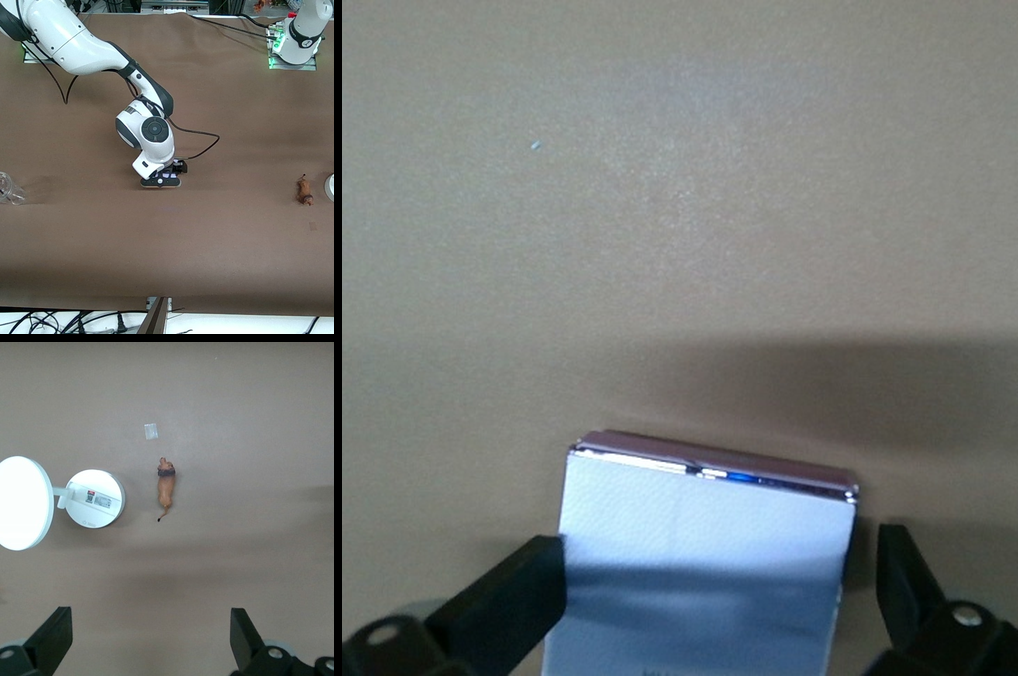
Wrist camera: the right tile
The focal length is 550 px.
**Question:** How far from the tips of my gripper is the phone at (708, 551)?
Options: 139 millimeters | 81 millimeters | 27 millimeters | 47 millimeters
**Answer:** 27 millimeters

